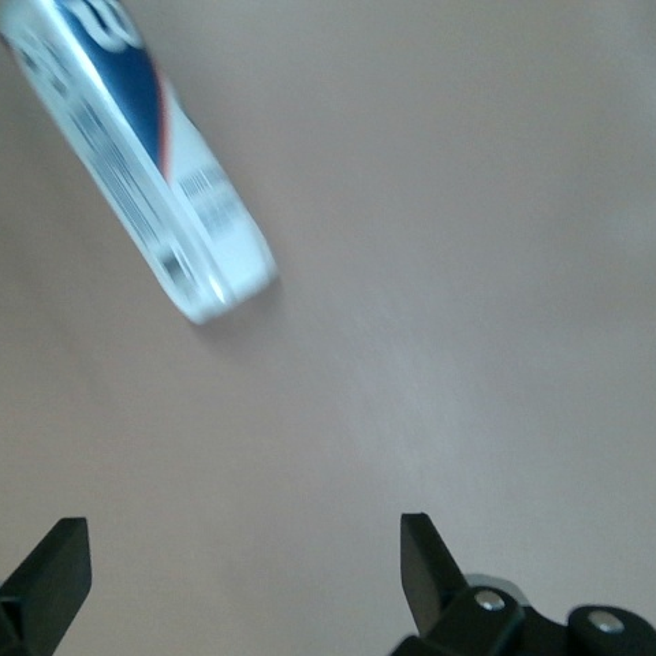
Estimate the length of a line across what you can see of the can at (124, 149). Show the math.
Actual size ~ 7.3 cm
Endpoints: (90, 172), (183, 112)
Apparent size = sqrt((183 - 90)**2 + (172 - 112)**2) = 111 px
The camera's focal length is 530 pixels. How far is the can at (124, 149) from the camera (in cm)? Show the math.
Distance = focal length * actual size / apparent size = 530 * 7.3 / 111 = 34.9 cm
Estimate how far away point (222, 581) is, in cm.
44.0
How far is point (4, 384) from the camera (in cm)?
41.0
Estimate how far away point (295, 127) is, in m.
0.37
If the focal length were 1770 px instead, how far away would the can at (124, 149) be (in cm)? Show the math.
Distance = focal length * actual size / apparent size = 1770 * 7.3 / 111 = 116.4 cm
